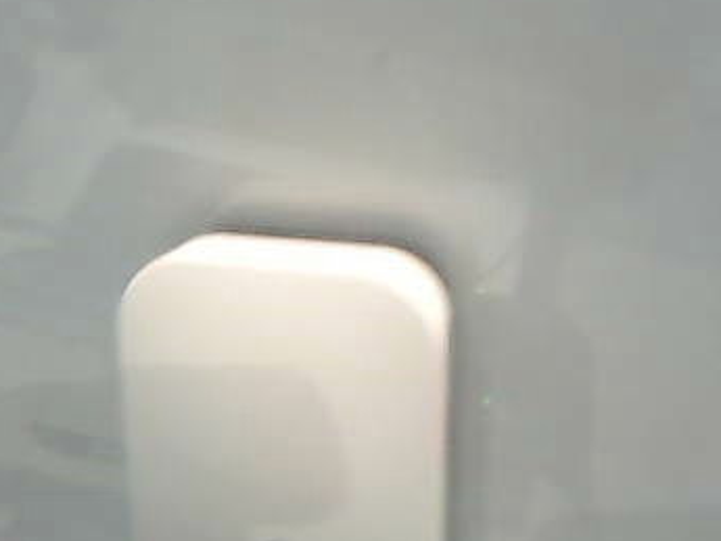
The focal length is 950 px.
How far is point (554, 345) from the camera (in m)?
0.18
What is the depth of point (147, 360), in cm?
17.9
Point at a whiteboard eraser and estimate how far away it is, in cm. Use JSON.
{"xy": [291, 458], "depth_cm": 18.0}
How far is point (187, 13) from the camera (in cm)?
17.5
